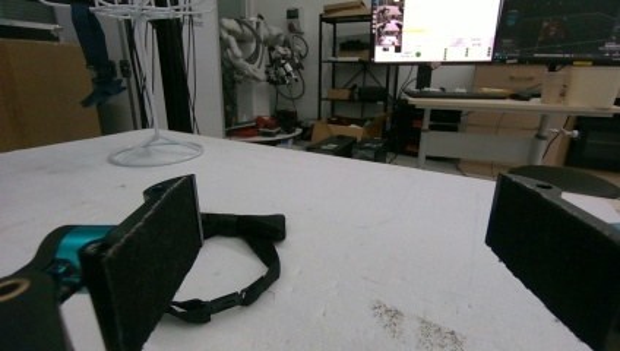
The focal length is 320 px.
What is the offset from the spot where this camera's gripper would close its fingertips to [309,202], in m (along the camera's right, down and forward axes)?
(-0.009, 0.019, 0.215)

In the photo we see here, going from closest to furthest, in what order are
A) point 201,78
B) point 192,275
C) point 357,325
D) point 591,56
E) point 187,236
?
point 187,236
point 357,325
point 192,275
point 591,56
point 201,78

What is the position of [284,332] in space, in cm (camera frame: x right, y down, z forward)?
(-1.3, 8.2, 16.5)

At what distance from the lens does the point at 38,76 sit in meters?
1.524

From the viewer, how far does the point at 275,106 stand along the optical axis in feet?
11.595

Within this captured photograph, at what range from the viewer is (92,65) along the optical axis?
1.314ft

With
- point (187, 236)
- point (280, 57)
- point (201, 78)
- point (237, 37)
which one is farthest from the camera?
point (280, 57)

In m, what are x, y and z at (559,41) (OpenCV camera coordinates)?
(1.146, -0.616, 1.445)

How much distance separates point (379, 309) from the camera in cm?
18.3

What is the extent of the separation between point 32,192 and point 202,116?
1952 mm

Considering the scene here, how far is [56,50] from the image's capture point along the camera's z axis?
1572 mm

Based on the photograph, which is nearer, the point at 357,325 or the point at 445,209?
the point at 357,325

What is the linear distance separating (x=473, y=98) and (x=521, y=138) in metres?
0.473

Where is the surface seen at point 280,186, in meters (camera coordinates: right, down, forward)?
(-0.034, 0.012, 0.369)

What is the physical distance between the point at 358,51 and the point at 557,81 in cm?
198.9

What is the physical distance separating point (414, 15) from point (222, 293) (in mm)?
1719

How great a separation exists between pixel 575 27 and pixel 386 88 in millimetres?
1550

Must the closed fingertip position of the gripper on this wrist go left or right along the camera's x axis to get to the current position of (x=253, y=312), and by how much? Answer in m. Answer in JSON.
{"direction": "left", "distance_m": 0.041}

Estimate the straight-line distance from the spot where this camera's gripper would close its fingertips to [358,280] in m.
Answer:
0.115

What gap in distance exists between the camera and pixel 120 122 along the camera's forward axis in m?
1.985

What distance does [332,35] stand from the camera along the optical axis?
3.146 metres

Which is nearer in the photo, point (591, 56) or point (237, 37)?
point (591, 56)

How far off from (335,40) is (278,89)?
0.798 metres

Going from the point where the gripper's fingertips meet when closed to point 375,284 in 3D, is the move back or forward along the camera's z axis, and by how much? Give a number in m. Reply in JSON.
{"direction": "forward", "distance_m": 0.091}

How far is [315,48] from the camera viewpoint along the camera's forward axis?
322.0cm

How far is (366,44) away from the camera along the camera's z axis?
9.664 feet
